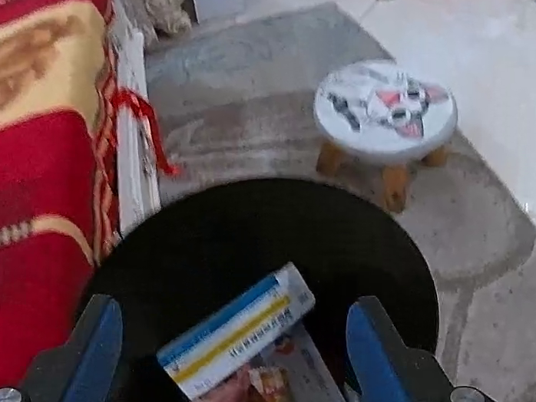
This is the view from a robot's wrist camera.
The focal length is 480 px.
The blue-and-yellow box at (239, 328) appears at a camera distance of 0.347 m.
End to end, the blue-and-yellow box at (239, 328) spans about 0.125 m.
